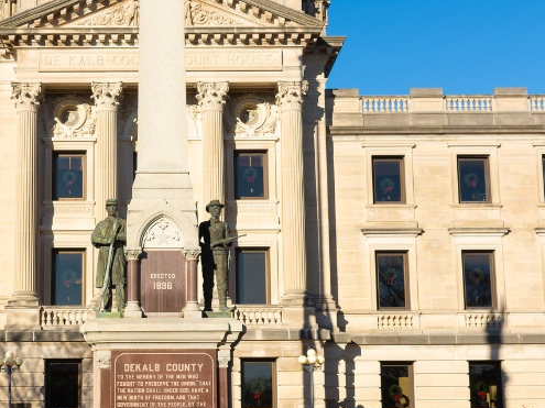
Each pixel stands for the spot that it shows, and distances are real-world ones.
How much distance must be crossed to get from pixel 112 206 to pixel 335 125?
29376 mm

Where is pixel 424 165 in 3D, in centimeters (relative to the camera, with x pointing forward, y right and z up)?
(4569, 701, 177)

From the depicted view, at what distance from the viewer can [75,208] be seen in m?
41.6

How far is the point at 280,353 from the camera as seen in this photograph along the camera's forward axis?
3942 cm

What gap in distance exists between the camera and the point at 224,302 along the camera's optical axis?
1530 cm

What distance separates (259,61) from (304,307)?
36.2 ft

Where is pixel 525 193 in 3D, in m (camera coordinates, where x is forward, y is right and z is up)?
(46.02, 11.66, 0.47)

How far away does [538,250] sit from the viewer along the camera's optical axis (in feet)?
149

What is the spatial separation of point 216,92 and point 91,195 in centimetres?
709

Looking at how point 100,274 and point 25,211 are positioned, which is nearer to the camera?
point 100,274

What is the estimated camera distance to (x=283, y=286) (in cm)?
4135

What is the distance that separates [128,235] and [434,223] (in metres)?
31.1

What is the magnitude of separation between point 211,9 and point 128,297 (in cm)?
2851

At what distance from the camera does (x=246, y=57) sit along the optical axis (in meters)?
42.5

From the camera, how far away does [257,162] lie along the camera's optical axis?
4378cm

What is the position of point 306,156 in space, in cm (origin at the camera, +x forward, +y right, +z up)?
(4416, 152, 215)

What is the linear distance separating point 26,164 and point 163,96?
25.6m

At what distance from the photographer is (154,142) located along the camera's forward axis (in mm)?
16099

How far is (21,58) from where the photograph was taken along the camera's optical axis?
41138mm

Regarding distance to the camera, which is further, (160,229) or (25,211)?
(25,211)

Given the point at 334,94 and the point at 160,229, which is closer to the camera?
the point at 160,229
